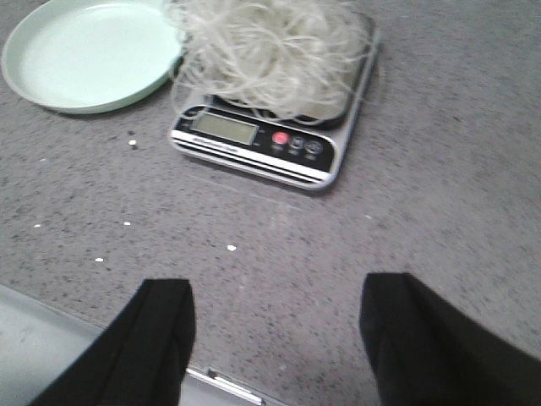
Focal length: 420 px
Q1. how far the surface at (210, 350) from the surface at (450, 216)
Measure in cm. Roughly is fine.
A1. approximately 21 centimeters

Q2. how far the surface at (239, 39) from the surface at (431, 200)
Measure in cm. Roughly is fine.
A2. approximately 20 centimeters

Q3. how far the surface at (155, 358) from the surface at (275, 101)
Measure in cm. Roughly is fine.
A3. approximately 27 centimeters

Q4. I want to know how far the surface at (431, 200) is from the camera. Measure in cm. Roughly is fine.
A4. approximately 34 centimeters

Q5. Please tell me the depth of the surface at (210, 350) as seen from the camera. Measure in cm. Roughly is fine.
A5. approximately 29 centimeters

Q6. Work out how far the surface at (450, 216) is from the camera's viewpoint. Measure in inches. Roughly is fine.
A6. approximately 13 inches

